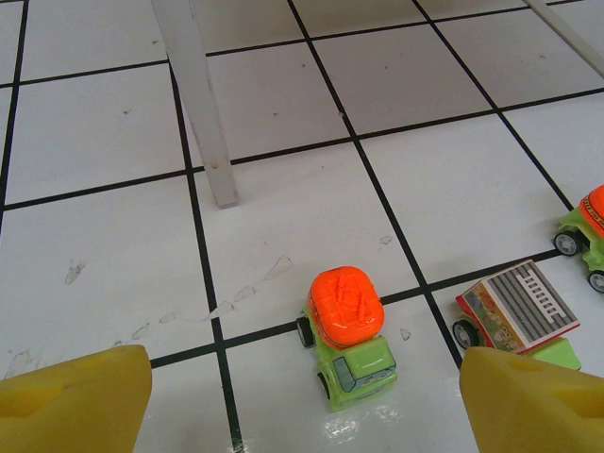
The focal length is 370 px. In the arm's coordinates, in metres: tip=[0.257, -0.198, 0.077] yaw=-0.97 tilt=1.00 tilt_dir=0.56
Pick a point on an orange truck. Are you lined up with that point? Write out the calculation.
Orange truck: pixel (345, 330)
Spot straight below the gripper: (295, 399)
Error right in the image: about 0.018 m
Error up in the image: about 0.019 m
Image right, in the arm's axes = (cos(yaw), sin(yaw)) = (cos(-0.97), sin(-0.97)) = (0.565, -0.825)
Image up, in the arm's axes = (-sin(yaw), cos(yaw)) = (0.825, 0.565)
Move = error right * image right + error up * image up = 0.018 * (0.565, -0.825) + 0.019 * (0.825, 0.565) = (0.026, -0.004) m
Goal = tip + move = (0.257, -0.198) + (0.026, -0.004) = (0.283, -0.202) m
Length of the move = sqrt(0.026^2 + (-0.004)^2) = 0.026 m
Lined up (within 0.02 m)? 0.026 >= 0.02, so no
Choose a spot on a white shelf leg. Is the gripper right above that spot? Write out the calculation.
White shelf leg: pixel (200, 104)
Spot straight below the gripper: (295, 399)
Error right in the image: about -0.038 m
Error up in the image: about 0.093 m
Image right, in the arm's axes = (cos(yaw), sin(yaw)) = (cos(-0.97), sin(-0.97)) = (0.565, -0.825)
Image up, in the arm's axes = (-sin(yaw), cos(yaw)) = (0.825, 0.565)
Move = error right * image right + error up * image up = -0.038 * (0.565, -0.825) + 0.093 * (0.825, 0.565) = (0.055, 0.084) m
Goal = tip + move = (0.257, -0.198) + (0.055, 0.084) = (0.312, -0.114) m
Length of the move = sqrt(0.055^2 + 0.084^2) = 0.100 m
Lined up (within 0.02 m)? 0.100 >= 0.02, so no
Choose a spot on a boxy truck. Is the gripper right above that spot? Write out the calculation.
Boxy truck: pixel (517, 310)
Spot straight below the gripper: (295, 399)
Error right in the image: about 0.082 m
Error up in the image: about 0.026 m
Image right, in the arm's axes = (cos(yaw), sin(yaw)) = (cos(-0.97), sin(-0.97)) = (0.565, -0.825)
Image up, in the arm's axes = (-sin(yaw), cos(yaw)) = (0.825, 0.565)
Move = error right * image right + error up * image up = 0.082 * (0.565, -0.825) + 0.026 * (0.825, 0.565) = (0.068, -0.053) m
Goal = tip + move = (0.257, -0.198) + (0.068, -0.053) = (0.325, -0.251) m
Length of the move = sqrt(0.068^2 + (-0.053)^2) = 0.086 m
Lined up (within 0.02 m)? 0.086 >= 0.02, so no
